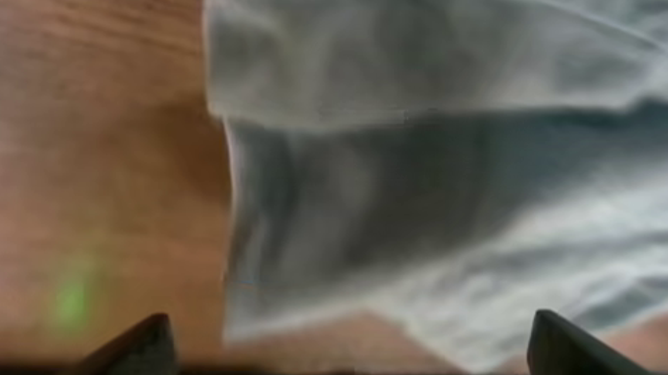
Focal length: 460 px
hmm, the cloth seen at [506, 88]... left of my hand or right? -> Right.
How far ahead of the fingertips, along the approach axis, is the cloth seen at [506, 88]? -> 0.022 metres.
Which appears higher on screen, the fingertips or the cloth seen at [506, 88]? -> The cloth seen at [506, 88].
